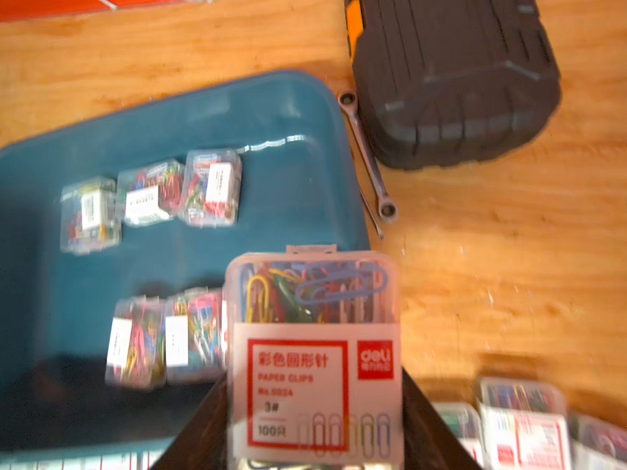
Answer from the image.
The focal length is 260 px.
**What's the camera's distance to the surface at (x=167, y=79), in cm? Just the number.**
33.0

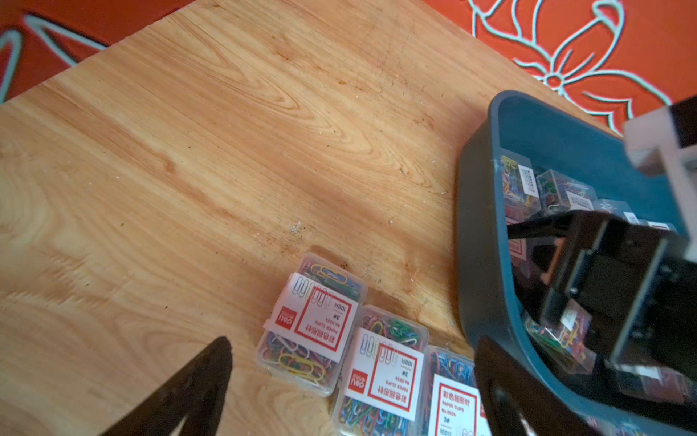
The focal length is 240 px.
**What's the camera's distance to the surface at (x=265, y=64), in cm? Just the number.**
25.9

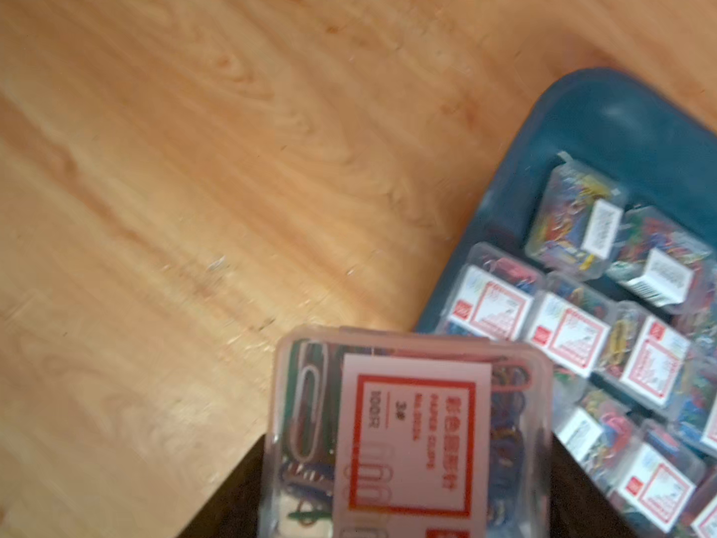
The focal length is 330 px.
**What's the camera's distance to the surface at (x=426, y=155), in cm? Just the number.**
24.0

